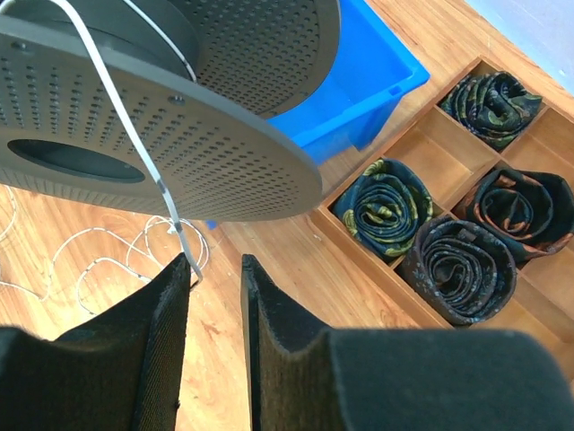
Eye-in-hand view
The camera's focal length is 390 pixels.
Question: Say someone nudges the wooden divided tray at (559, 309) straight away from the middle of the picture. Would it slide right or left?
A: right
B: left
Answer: A: right

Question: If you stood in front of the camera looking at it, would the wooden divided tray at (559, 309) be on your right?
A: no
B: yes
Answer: A: no

